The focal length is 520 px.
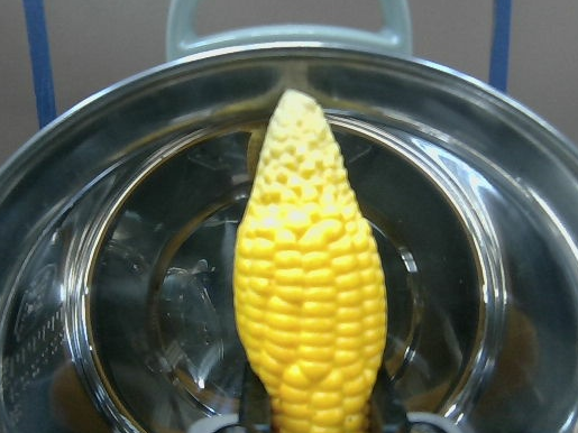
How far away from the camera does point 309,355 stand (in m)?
0.128

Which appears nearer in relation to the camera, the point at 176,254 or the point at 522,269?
the point at 522,269

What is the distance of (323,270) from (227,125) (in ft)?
0.193

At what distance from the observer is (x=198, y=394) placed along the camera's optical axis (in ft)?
0.846

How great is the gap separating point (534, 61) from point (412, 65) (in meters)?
0.169

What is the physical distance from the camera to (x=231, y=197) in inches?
9.28

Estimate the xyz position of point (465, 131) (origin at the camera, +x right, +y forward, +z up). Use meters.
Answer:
(0.052, 0.155, 0.025)

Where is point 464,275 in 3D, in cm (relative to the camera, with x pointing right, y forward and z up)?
(7.9, 23.6, -2.6)

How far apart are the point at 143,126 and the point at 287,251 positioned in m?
0.059

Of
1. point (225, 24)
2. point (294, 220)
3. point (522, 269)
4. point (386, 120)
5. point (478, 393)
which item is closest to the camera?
point (294, 220)

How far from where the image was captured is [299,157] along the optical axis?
12.6 cm

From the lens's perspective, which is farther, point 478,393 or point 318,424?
point 478,393

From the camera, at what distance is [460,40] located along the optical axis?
0.269 metres

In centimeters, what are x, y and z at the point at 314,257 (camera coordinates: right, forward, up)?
(0.6, 12.4, -1.0)

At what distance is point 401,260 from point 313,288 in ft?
0.444

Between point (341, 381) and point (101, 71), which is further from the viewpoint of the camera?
point (101, 71)

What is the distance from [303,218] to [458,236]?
0.126 m

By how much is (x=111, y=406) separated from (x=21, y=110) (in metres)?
0.157

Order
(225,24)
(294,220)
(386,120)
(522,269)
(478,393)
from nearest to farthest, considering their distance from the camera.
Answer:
(294,220) < (386,120) < (522,269) < (478,393) < (225,24)

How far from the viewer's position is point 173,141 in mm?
159

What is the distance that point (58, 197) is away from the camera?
6.06 inches

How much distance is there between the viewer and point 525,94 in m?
0.277

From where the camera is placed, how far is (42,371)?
19.9cm
